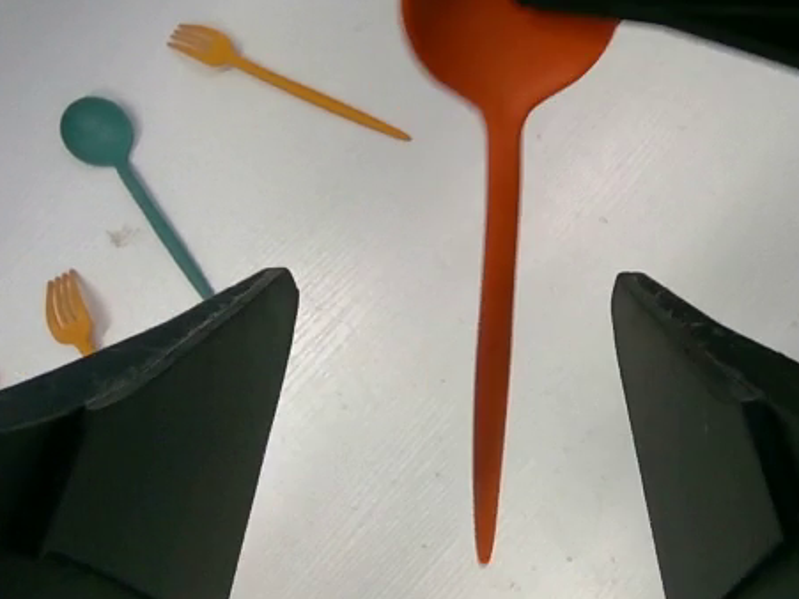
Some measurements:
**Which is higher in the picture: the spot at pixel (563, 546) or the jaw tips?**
The jaw tips

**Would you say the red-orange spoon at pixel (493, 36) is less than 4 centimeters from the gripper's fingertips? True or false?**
False

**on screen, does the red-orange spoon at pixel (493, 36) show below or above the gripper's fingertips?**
Above

